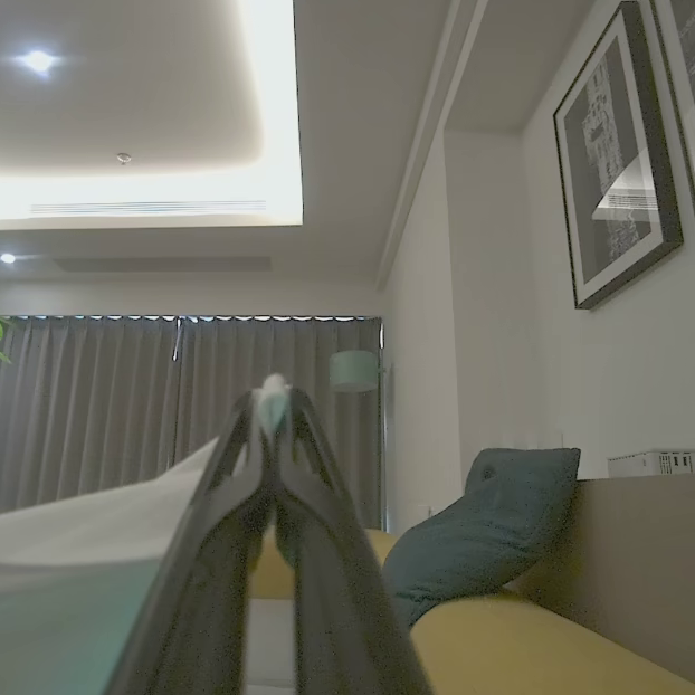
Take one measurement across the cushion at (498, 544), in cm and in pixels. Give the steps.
Real size ≈ 19.3 cm
Edge pixels: (454, 502), (525, 569)
Size in pixels = √((525 − 454)² + (569 − 502)²) = 98 px
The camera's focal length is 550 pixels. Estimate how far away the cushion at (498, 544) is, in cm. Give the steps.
Depth = focal length × real size / size in pixels = 550 × 19.3 / 98 = 108.3 cm
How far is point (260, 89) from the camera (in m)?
2.316
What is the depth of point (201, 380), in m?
3.911
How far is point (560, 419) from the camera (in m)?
1.660
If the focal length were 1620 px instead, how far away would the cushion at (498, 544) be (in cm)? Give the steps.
Depth = focal length × real size / size in pixels = 1620 × 19.3 / 98 = 319.0 cm
